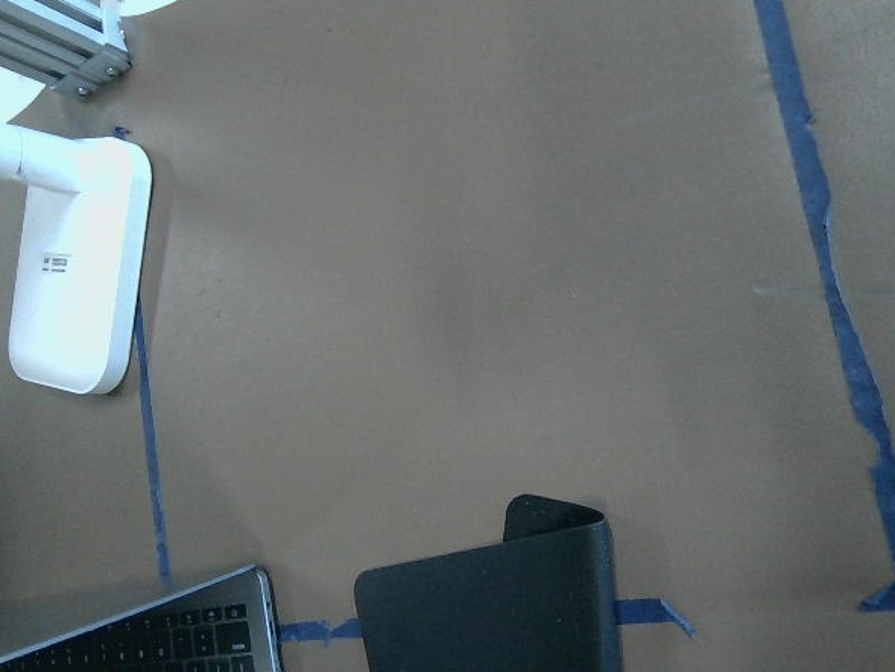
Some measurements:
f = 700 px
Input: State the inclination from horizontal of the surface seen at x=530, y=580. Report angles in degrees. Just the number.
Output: 9
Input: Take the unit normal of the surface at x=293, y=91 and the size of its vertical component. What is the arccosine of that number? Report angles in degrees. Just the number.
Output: 0
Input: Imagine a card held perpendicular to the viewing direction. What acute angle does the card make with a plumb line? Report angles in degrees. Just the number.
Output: 59
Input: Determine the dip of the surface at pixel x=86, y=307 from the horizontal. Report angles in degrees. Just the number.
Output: 7
